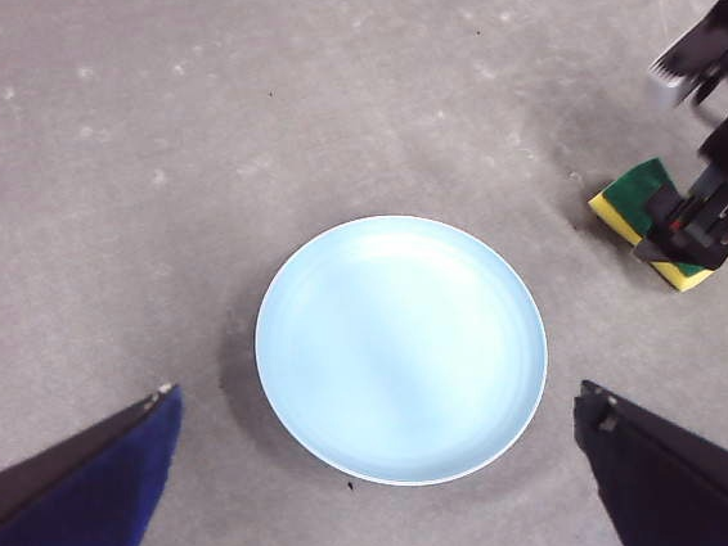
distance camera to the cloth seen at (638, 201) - 466 mm.
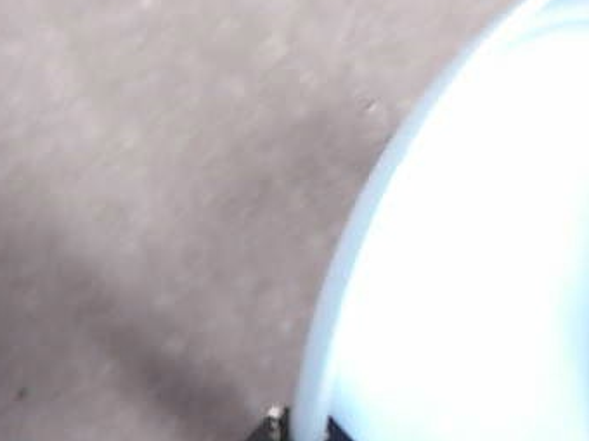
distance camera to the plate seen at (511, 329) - 176 mm.
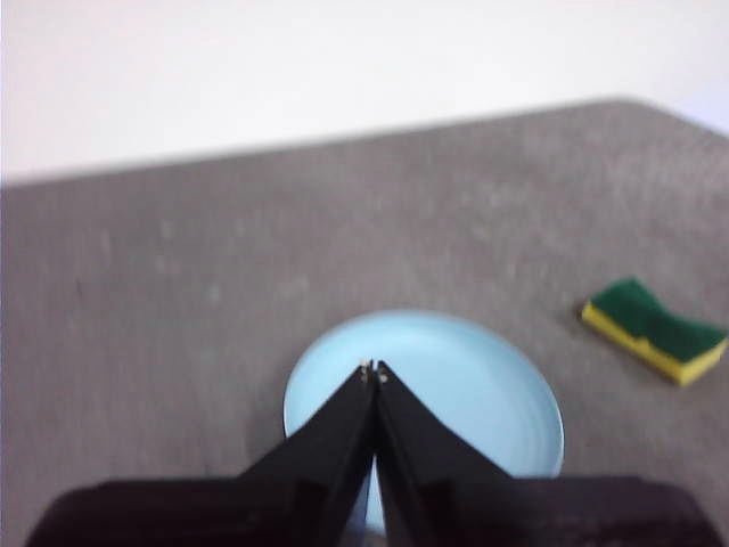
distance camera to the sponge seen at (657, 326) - 459 mm.
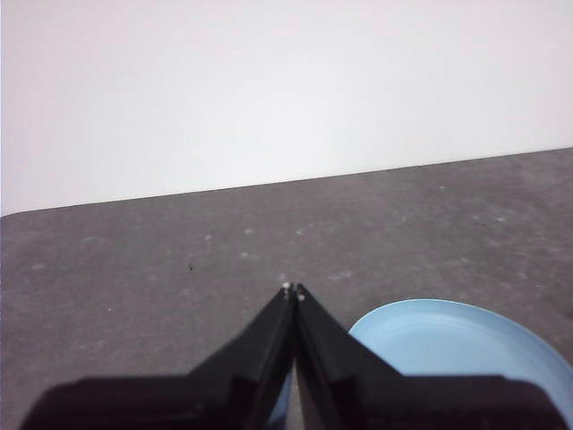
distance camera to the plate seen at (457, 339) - 427 mm.
